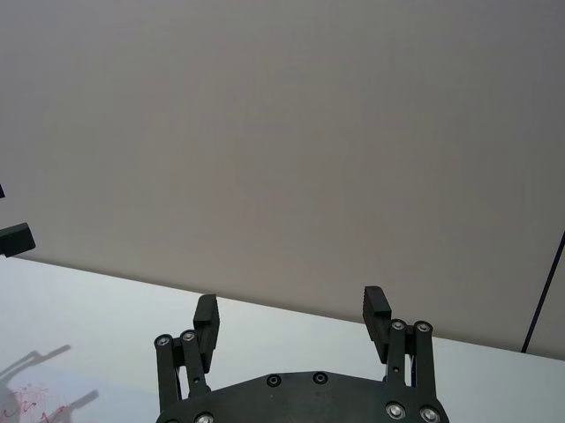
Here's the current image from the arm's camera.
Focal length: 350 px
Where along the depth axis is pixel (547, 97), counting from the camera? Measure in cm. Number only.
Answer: 33.3
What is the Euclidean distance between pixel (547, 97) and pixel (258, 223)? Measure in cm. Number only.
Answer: 33.8
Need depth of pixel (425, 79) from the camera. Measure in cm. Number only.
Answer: 35.3
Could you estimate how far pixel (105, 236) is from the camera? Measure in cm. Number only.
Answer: 52.4
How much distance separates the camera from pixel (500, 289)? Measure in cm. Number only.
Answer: 40.6
